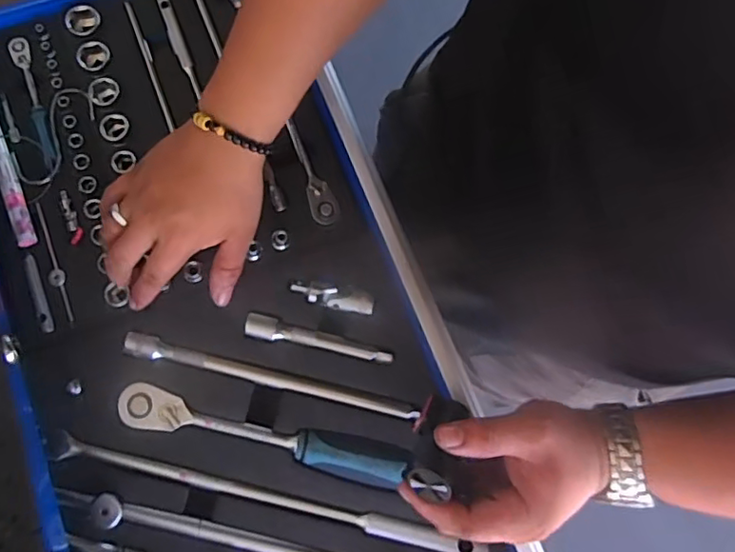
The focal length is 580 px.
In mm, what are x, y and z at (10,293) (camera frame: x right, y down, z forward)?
(-285, 14, 441)

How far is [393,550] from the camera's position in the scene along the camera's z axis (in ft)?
1.523

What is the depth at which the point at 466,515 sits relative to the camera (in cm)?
37.4

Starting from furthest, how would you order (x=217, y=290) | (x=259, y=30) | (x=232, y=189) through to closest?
(x=217, y=290) → (x=232, y=189) → (x=259, y=30)

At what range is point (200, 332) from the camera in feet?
1.520

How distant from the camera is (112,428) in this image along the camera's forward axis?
17.35 inches

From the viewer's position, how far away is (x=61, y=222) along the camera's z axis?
0.455 m

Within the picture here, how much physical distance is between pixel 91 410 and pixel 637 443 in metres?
0.383

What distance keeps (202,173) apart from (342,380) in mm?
201

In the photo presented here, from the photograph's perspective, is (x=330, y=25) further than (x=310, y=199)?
No

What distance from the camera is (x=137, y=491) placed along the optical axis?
438 millimetres

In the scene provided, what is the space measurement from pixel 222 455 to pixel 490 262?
0.267 meters

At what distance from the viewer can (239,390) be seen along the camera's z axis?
46.3 cm

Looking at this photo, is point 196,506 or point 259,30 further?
point 196,506

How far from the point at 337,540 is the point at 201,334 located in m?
0.185

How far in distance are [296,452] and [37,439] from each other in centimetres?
19.6

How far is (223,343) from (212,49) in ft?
0.861

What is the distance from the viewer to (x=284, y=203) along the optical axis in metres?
0.487

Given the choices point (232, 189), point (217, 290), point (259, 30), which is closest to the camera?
point (259, 30)

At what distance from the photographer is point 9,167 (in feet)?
1.436

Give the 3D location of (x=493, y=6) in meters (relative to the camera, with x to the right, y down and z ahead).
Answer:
(0.103, -0.224, 0.470)

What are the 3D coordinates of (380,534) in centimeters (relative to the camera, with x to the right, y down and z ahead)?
(0.7, 19.2, 46.6)
